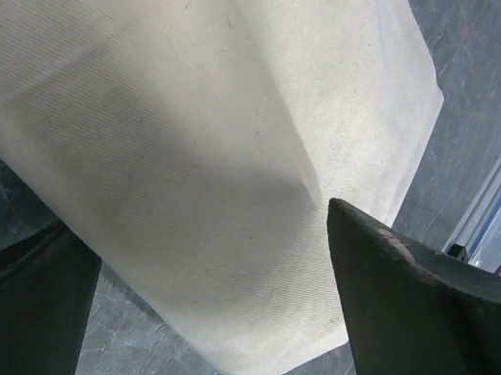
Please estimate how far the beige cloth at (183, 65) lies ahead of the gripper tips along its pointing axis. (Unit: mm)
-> 18 millimetres
